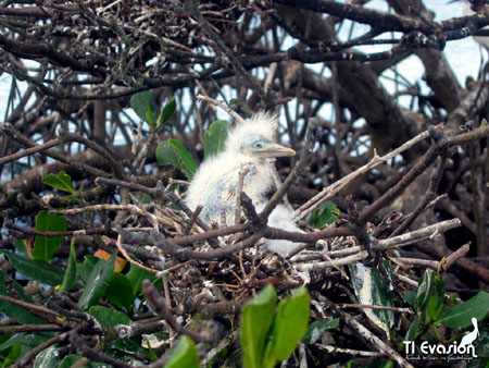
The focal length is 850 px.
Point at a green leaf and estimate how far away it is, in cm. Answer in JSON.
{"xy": [373, 294], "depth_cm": 95.6}
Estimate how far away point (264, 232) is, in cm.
80.0
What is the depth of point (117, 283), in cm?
100.5
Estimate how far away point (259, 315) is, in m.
0.73
